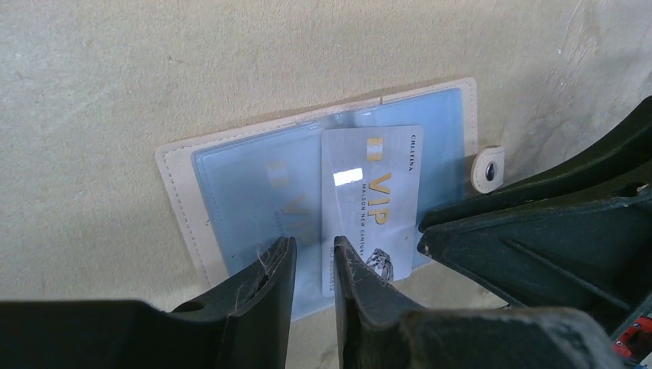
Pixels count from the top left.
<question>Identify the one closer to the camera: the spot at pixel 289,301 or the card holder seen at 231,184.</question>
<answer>Going with the spot at pixel 289,301.</answer>
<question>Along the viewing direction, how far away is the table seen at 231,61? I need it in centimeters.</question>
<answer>Close to 13.3 centimeters.</answer>
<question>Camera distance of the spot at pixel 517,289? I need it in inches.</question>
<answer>About 5.7 inches.</answer>
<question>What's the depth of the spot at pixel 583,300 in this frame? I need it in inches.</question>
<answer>5.3 inches from the camera.</answer>
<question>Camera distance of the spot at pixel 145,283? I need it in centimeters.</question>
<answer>Somewhere near 14.6 centimeters.</answer>
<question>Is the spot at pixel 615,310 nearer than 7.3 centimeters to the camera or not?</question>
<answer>No.</answer>
